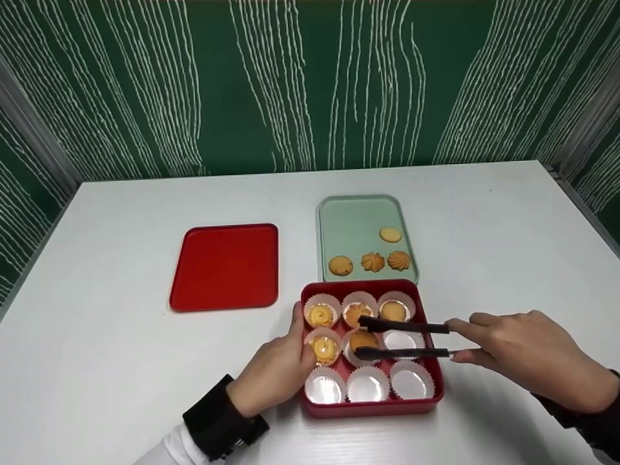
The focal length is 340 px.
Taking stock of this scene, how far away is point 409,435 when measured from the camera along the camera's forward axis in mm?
445

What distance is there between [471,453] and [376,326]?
0.19 metres

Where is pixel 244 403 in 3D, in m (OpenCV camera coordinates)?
(-0.073, 0.189, 0.378)

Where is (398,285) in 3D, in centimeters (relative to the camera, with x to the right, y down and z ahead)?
(14.1, 8.4, 54.3)

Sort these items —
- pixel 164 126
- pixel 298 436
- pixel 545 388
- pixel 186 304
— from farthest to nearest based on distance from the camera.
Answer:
pixel 164 126
pixel 186 304
pixel 298 436
pixel 545 388

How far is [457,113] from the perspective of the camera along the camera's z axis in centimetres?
74.0

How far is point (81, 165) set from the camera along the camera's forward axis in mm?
816

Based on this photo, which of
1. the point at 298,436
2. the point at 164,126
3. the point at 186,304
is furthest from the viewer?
the point at 164,126

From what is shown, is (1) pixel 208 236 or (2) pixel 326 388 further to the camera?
(1) pixel 208 236

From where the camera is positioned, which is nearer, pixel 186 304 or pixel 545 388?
pixel 545 388

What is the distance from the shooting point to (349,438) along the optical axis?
444 millimetres

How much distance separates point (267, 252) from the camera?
25.54 inches

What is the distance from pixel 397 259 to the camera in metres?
0.62

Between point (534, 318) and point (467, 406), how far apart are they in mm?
175

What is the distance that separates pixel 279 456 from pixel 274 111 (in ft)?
2.01

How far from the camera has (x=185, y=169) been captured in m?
0.83

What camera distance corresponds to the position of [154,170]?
2.747ft

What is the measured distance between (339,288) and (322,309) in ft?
0.15

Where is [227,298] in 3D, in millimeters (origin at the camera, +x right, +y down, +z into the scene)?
(-141, 113, 584)

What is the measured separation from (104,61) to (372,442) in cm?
77.3

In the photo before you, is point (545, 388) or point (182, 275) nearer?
point (545, 388)

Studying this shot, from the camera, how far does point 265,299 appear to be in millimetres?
587

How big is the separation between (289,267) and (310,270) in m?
0.04
